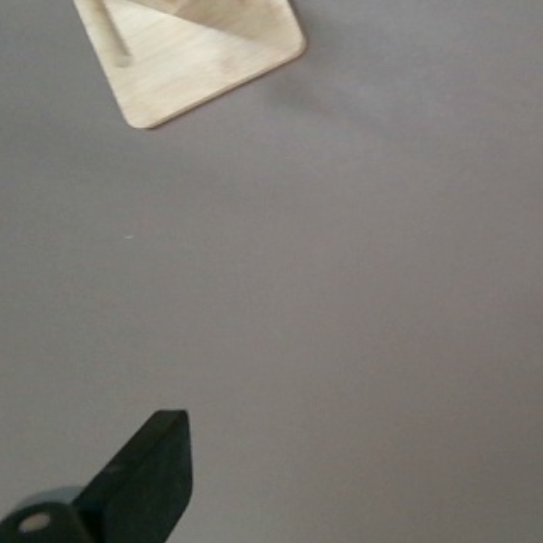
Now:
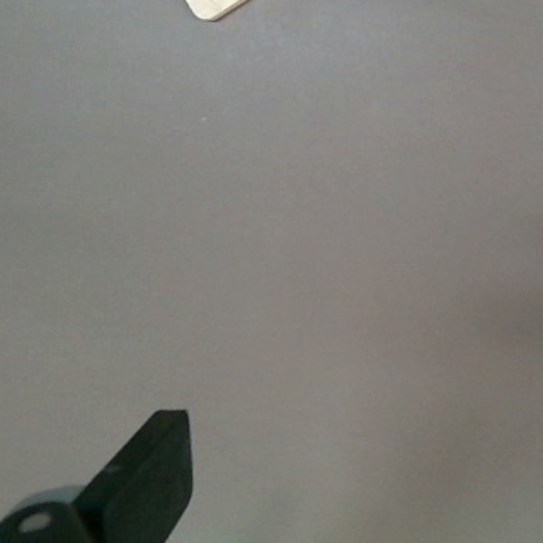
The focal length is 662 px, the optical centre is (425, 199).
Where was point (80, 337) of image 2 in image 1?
out of view
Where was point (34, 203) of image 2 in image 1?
out of view
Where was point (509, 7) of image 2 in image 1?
[491, 156]
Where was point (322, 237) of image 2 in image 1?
[244, 391]
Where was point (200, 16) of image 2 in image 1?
[132, 123]
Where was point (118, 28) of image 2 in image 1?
[47, 123]
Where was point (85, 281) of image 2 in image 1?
out of view
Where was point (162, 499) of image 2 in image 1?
on the gripper
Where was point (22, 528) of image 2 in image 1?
on the gripper
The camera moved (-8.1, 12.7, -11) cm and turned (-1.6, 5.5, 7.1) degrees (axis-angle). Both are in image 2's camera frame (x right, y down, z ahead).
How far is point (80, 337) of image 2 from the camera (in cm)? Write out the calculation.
Same point in image 1: out of view, so can't triangulate
Estimated depth: about 66.4 cm
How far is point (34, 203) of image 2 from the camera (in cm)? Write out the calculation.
Same point in image 1: out of view, so can't triangulate
Estimated depth: about 64.7 cm
